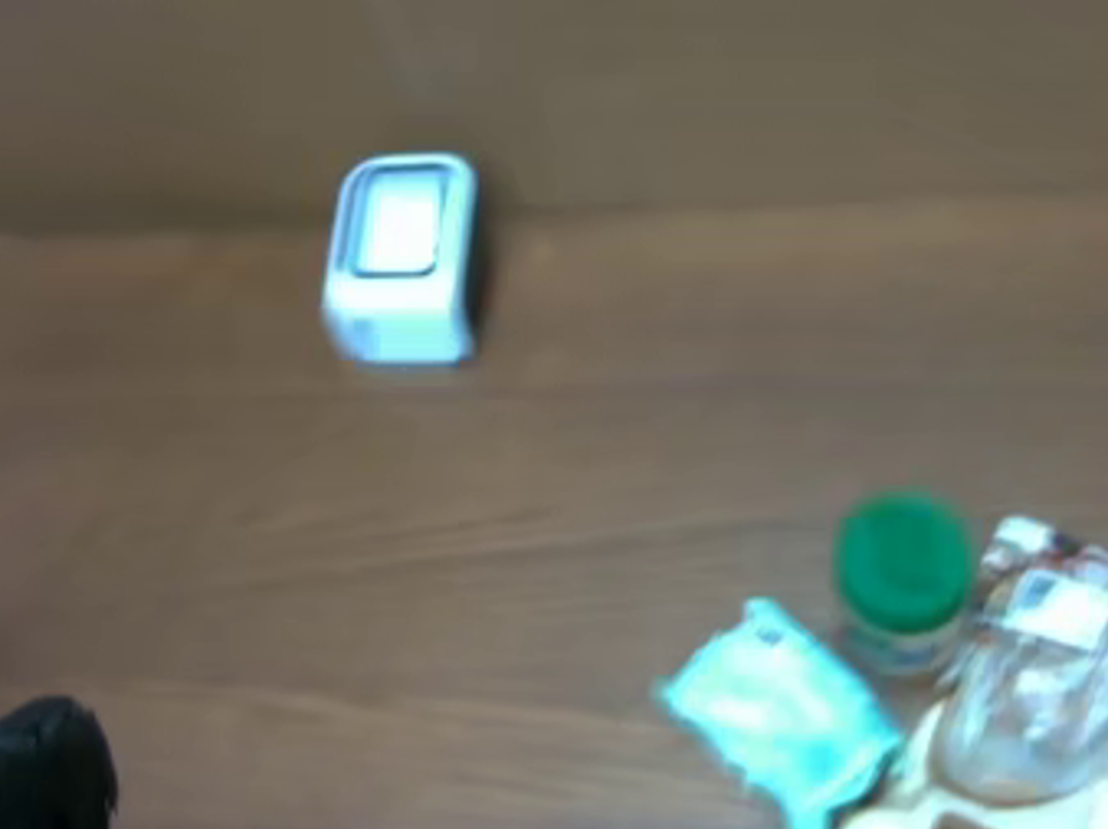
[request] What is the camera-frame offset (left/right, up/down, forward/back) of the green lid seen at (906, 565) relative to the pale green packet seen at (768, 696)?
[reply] 61 mm to the right, 71 mm up, 33 mm back
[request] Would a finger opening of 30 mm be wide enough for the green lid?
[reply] nope
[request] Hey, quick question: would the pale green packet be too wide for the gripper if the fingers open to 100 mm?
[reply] nope
